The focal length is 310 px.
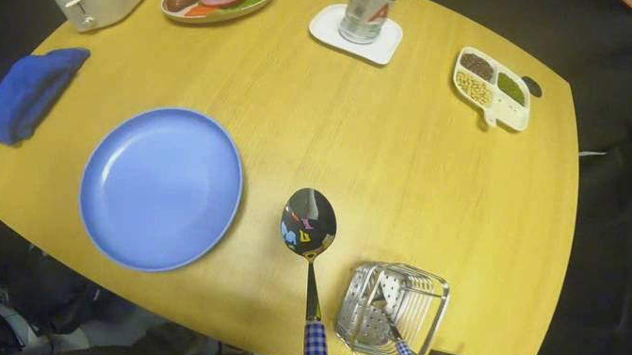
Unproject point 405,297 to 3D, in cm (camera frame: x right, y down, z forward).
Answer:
(10.9, 16.0, 33.2)

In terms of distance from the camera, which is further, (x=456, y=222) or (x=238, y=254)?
(x=456, y=222)

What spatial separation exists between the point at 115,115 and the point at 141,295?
0.926ft

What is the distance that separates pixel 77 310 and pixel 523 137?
1.058 m

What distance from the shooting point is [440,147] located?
403 mm

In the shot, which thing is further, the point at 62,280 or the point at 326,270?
the point at 62,280

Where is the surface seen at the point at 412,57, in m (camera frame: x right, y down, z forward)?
(0.150, -0.231, 0.454)

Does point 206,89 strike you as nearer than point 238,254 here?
No

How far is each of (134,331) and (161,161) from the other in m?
1.006

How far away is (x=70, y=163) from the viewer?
33.4cm

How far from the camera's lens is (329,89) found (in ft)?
1.355

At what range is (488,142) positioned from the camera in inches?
16.32

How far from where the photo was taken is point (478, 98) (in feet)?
1.405

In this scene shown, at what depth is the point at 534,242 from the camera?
370 mm

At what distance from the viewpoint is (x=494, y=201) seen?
0.384 metres

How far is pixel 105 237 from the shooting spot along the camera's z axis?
29.3 centimetres

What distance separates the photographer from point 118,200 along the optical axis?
31.9 centimetres

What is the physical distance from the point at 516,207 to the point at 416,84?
0.835 feet

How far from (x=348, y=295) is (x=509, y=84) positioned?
489 mm

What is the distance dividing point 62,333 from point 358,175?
2.861ft

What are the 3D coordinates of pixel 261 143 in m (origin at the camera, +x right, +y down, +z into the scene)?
(-0.067, -0.050, 0.378)

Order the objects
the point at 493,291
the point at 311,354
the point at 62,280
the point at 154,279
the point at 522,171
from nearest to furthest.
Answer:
the point at 311,354 → the point at 154,279 → the point at 493,291 → the point at 522,171 → the point at 62,280

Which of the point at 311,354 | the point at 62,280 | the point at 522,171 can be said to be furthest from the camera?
the point at 62,280
